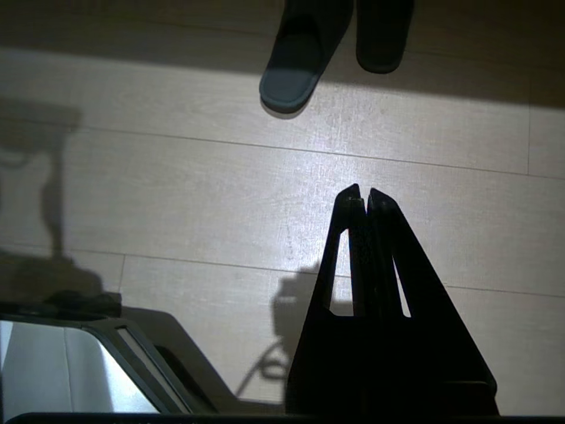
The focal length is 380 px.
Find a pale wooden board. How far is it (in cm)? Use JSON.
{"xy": [202, 201], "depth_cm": 60.0}
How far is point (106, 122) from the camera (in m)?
0.611
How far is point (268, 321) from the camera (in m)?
0.580
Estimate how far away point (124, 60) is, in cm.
62.5
